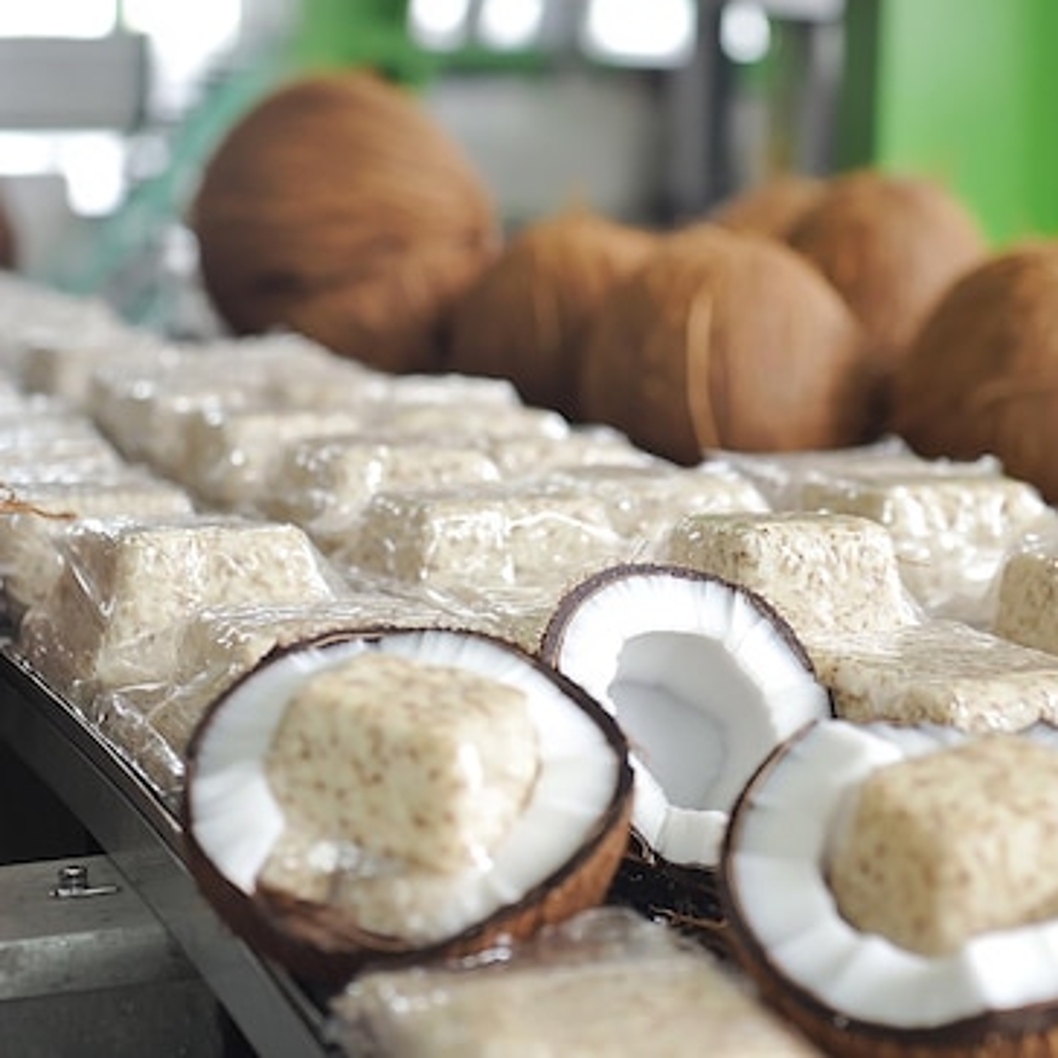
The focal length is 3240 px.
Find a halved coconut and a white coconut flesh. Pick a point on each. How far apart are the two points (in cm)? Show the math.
Halved coconut: at (399, 797), depth ≈ 70.9 cm
White coconut flesh: at (983, 966), depth ≈ 66.2 cm
Gap in the image plane ≈ 12.6 cm
Depth gap = 70.9 - 66.2 = 4.7 cm
Distance = √(gap in the image plane² + depth gap²) = √(12.6² + 4.7²) = 13.4 cm
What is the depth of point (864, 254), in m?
1.544
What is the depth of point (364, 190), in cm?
168.9
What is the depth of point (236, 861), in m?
0.712
